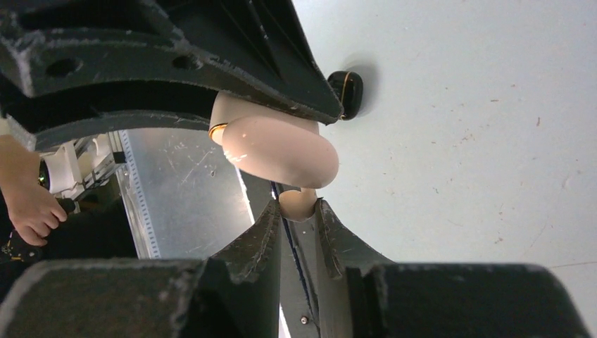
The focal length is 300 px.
How far into the scene is the point at <234, 70>, counting from the camera? Measure in cm.
=> 10.6
How far into the scene is the point at <493, 32>, counting from the camera? Measure in cm.
=> 25.9
How far into the scene is the point at <551, 290>, counting from the camera? Measure in cm.
=> 3.3
